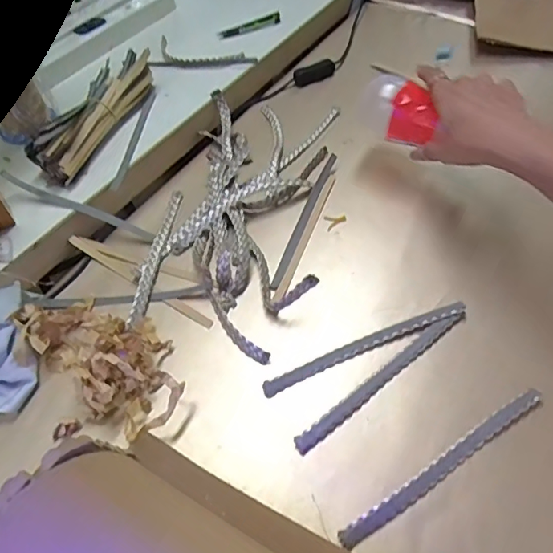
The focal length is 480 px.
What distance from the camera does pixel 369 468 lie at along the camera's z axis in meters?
0.358

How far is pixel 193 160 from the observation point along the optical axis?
59.1 cm

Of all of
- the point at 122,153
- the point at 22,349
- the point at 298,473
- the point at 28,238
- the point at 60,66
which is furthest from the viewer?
the point at 60,66

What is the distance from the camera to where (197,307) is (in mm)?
460

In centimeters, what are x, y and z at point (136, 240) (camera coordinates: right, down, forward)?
(-14.9, -3.8, 51.5)

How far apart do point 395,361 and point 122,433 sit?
22.9cm

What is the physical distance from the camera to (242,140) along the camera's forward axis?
1.886 ft

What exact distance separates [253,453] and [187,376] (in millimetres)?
91

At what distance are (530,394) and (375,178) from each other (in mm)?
307

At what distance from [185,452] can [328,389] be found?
125 mm

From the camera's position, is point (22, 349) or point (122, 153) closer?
point (22, 349)

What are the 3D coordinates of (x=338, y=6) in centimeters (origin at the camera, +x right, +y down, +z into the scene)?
(10.3, -45.2, 81.0)

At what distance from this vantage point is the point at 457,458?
1.183 feet

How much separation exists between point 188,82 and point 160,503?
513mm

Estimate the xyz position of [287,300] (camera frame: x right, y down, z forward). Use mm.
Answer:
(10, 21, 432)

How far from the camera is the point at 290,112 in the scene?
0.639 metres

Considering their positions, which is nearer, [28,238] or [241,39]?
[28,238]

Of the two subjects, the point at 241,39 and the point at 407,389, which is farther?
the point at 241,39

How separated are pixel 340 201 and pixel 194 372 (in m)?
0.240

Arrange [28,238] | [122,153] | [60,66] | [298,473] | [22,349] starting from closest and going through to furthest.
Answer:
[298,473] → [22,349] → [28,238] → [122,153] → [60,66]

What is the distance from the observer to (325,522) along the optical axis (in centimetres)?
33.7

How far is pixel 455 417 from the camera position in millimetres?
380

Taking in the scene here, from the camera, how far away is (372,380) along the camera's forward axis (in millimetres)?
398
